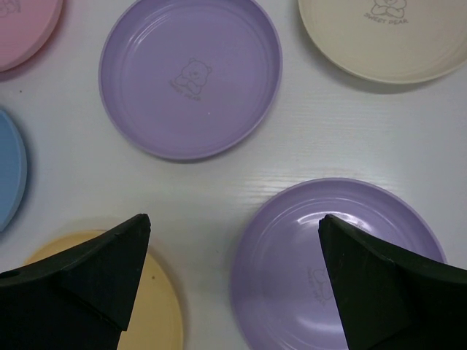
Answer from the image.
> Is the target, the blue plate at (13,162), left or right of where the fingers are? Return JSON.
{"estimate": "left"}
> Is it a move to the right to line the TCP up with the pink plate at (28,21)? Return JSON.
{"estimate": false}
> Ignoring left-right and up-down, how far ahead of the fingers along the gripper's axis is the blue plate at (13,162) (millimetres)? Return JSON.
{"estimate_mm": 154}
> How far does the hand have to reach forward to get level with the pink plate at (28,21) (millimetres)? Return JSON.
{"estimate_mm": 301}
